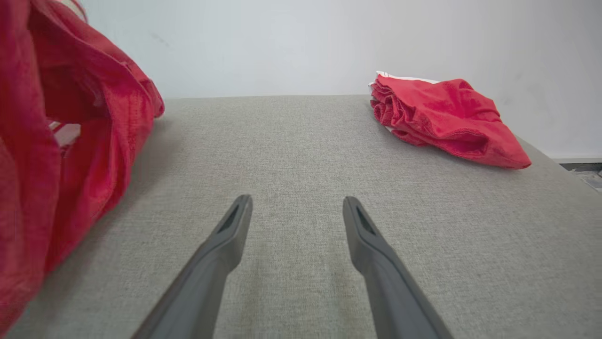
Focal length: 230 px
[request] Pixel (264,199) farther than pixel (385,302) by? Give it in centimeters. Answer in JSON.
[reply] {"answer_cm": 12.6}
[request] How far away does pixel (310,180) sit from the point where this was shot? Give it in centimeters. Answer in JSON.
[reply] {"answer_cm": 21.0}
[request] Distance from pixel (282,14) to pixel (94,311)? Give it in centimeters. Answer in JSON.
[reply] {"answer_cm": 54.8}
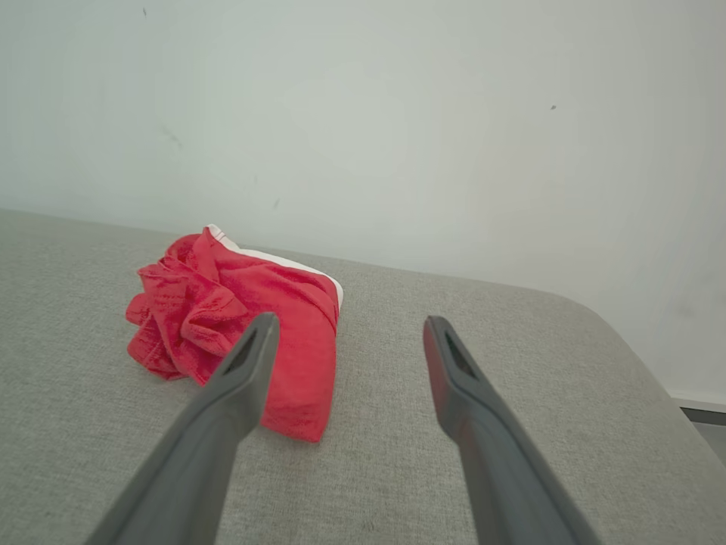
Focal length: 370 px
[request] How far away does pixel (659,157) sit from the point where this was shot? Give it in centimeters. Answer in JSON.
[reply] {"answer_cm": 52.4}
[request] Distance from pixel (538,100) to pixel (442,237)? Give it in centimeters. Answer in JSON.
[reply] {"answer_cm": 23.2}
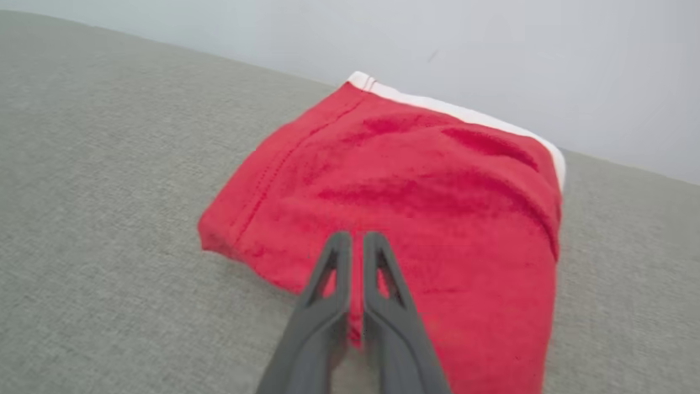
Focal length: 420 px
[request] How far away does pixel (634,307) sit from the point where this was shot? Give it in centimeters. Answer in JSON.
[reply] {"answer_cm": 21.2}
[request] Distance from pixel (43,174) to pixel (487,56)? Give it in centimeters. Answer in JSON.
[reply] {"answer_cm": 45.4}
